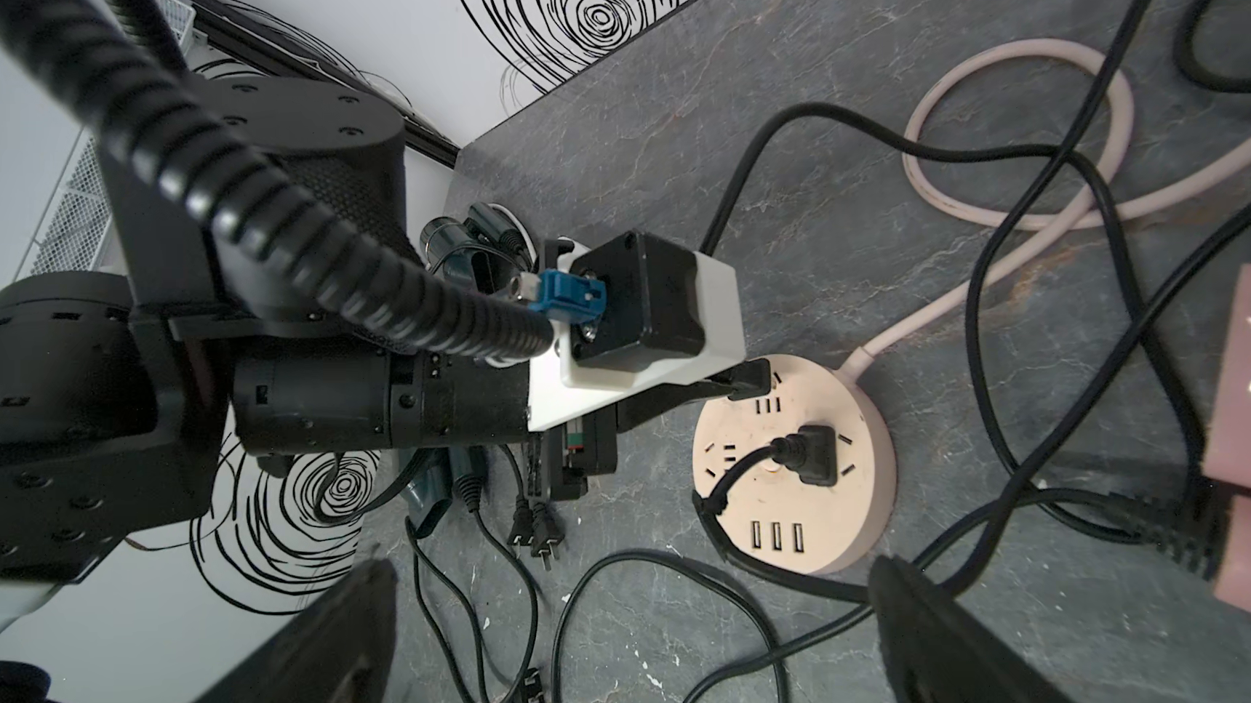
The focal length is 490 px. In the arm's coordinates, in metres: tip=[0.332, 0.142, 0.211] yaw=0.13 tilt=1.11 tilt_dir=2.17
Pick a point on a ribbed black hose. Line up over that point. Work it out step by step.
Ribbed black hose: pixel (108, 81)
Going straight down, the gripper lands at: (834, 578)
Error right in the image ≈ 0.007 m, after correcting for the viewing angle (in raw pixels, the point is left of the landing spot)
Error up in the image ≈ 0.044 m
Image right, in the arm's axes = (cos(yaw), sin(yaw)) = (cos(0.13), sin(0.13)) = (0.992, 0.130)
Image up, in the arm's axes = (-sin(yaw), cos(yaw)) = (-0.130, 0.992)
Move = error right * image right + error up * image up = 0.007 * (0.992, 0.130) + 0.044 * (-0.130, 0.992) = (0.001, 0.045) m
Goal = tip + move = (0.332, 0.142) + (0.001, 0.045) = (0.333, 0.187) m
Length of the move = sqrt(0.001^2 + 0.045^2) = 0.045 m
Lined up to begin with (within 0.02 m)? 0.045 >= 0.02, so no
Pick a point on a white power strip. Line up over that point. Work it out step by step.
White power strip: pixel (806, 527)
Going straight down, the gripper lands at: (834, 578)
Error right in the image ≈ -0.044 m
Error up in the image ≈ 0.020 m
Image right, in the arm's axes = (cos(yaw), sin(yaw)) = (cos(0.13), sin(0.13)) = (0.992, 0.130)
Image up, in the arm's axes = (-sin(yaw), cos(yaw)) = (-0.130, 0.992)
Move = error right * image right + error up * image up = -0.044 * (0.992, 0.130) + 0.020 * (-0.130, 0.992) = (-0.046, 0.014) m
Goal = tip + move = (0.332, 0.142) + (-0.046, 0.014) = (0.286, 0.156) m
Length of the move = sqrt((-0.046)^2 + 0.014^2) = 0.048 m
Lined up to begin with (within 0.02 m)? 0.048 >= 0.02, so no
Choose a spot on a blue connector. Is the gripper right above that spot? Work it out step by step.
Blue connector: pixel (569, 296)
Going straight down, the gripper lands at: (834, 578)
Error right in the image ≈ -0.015 m
Error up in the image ≈ 0.060 m
Image right, in the arm's axes = (cos(yaw), sin(yaw)) = (cos(0.13), sin(0.13)) = (0.992, 0.130)
Image up, in the arm's axes = (-sin(yaw), cos(yaw)) = (-0.130, 0.992)
Move = error right * image right + error up * image up = -0.015 * (0.992, 0.130) + 0.060 * (-0.130, 0.992) = (-0.023, 0.058) m
Goal = tip + move = (0.332, 0.142) + (-0.023, 0.058) = (0.309, 0.200) m
Length of the move = sqrt((-0.023)^2 + 0.058^2) = 0.062 m
Lined up (within 0.02 m)? 0.062 >= 0.02, so no
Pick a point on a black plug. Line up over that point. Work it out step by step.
Black plug: pixel (549, 533)
Going straight down, the gripper lands at: (834, 578)
Error right in the image ≈ -0.274 m
Error up in the image ≈ 0.024 m
Image right, in the arm's axes = (cos(yaw), sin(yaw)) = (cos(0.13), sin(0.13)) = (0.992, 0.130)
Image up, in the arm's axes = (-sin(yaw), cos(yaw)) = (-0.130, 0.992)
Move = error right * image right + error up * image up = -0.274 * (0.992, 0.130) + 0.024 * (-0.130, 0.992) = (-0.275, -0.012) m
Goal = tip + move = (0.332, 0.142) + (-0.275, -0.012) = (0.057, 0.130) m
Length of the move = sqrt((-0.275)^2 + (-0.012)^2) = 0.275 m
Lined up to begin with (within 0.02 m)? 0.275 >= 0.02, so no
